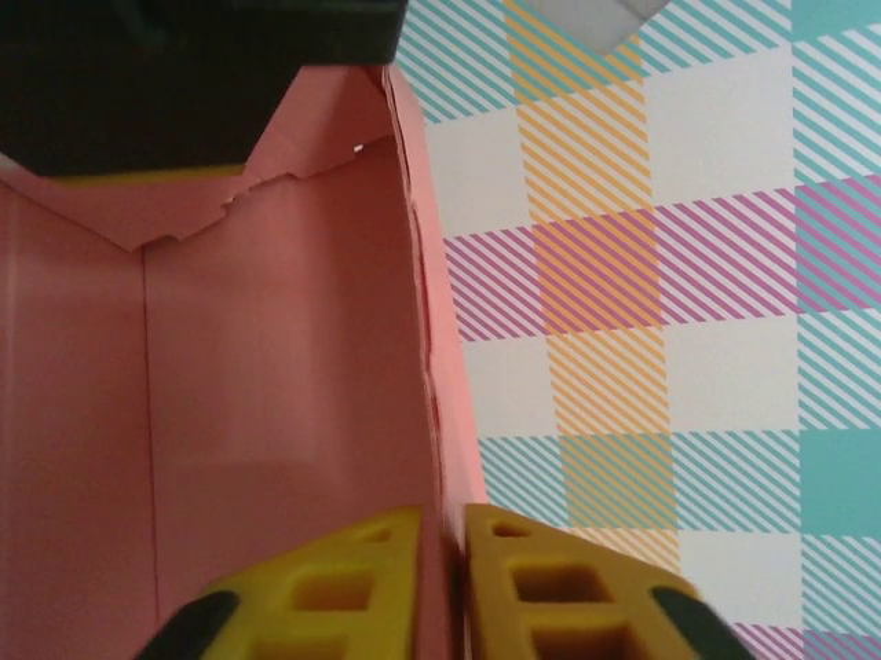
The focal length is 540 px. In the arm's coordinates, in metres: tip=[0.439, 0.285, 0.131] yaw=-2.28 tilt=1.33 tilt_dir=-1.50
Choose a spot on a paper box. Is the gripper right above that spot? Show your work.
Paper box: pixel (277, 387)
Where the gripper would land: (0, 526)
Offset right in the image: about 0.032 m
Offset up in the image: about 0.037 m
Image right, in the arm's axes = (cos(yaw), sin(yaw)) = (cos(-2.28), sin(-2.28)) = (-0.651, -0.759)
Image up, in the arm's axes = (-sin(yaw), cos(yaw)) = (0.759, -0.651)
Move = offset right * image right + offset up * image up = 0.032 * (-0.651, -0.759) + 0.037 * (0.759, -0.651) = (0.007, -0.048) m
Goal = tip + move = (0.439, 0.285) + (0.007, -0.048) = (0.446, 0.237) m
Distance to move = sqrt(0.007^2 + (-0.048)^2) = 0.049 m
Lined up (within 0.02 m)? 0.049 >= 0.02, so no
